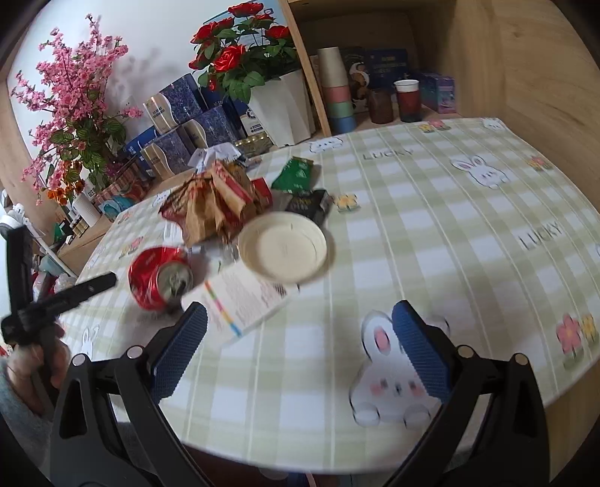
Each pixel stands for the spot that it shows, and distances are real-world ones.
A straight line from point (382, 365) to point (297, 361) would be 0.070 metres long.
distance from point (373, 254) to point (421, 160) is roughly 0.213 metres
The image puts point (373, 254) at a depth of 0.228 metres.
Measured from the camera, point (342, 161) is 0.385 metres away.
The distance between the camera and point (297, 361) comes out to 0.174 metres.
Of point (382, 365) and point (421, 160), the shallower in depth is point (382, 365).
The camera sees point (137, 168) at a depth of 0.739 metres.
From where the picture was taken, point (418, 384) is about 0.129 metres away.
